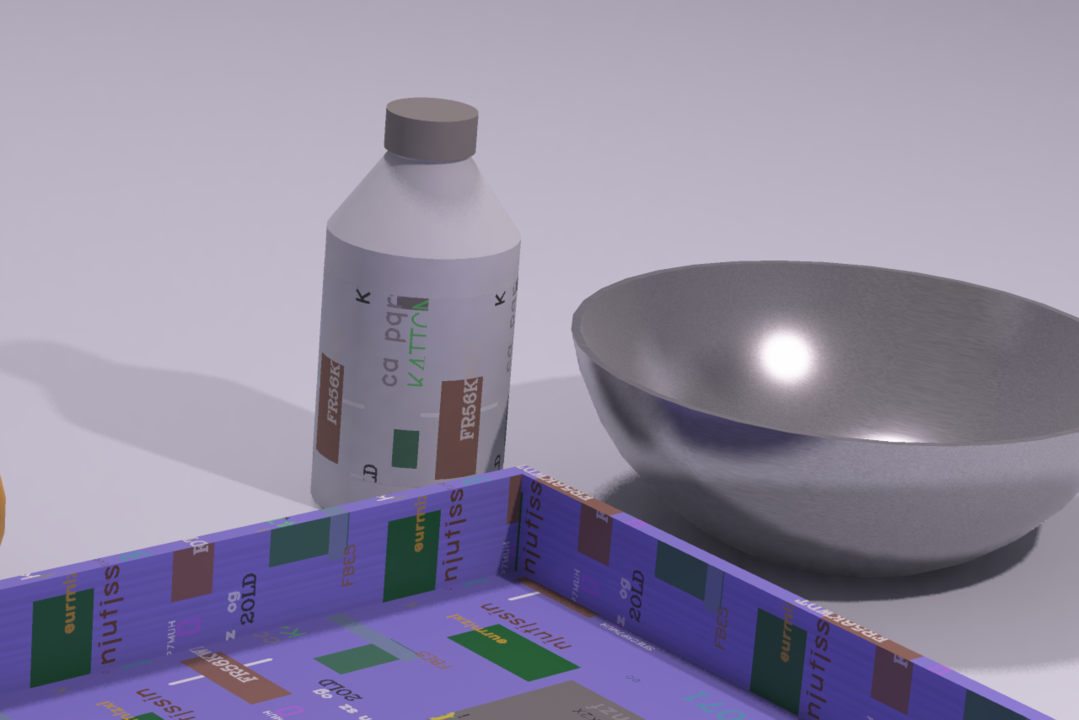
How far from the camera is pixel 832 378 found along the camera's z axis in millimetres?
1306

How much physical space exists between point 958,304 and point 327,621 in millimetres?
291

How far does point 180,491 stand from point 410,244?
121mm

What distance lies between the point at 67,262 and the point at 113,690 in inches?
16.54

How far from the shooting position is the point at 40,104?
5.524ft

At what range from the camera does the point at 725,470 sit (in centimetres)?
115.8

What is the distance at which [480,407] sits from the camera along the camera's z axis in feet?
3.973

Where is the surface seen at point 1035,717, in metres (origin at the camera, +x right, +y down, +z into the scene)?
(0.136, 0.098, 1.018)

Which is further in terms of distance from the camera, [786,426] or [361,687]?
[786,426]

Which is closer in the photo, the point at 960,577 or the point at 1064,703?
the point at 1064,703

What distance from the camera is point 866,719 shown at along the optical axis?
41.98 inches

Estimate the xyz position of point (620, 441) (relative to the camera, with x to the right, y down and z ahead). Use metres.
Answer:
(0.026, 0.026, 1.196)

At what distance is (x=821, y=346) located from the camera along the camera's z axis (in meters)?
1.309

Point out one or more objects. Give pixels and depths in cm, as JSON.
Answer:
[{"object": "bowl", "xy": [843, 384], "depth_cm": 130.6}]

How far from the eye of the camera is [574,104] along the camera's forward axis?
1756mm

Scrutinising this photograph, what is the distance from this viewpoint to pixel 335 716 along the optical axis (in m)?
1.063

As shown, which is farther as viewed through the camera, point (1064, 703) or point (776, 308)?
point (776, 308)

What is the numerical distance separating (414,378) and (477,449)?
1.39 inches
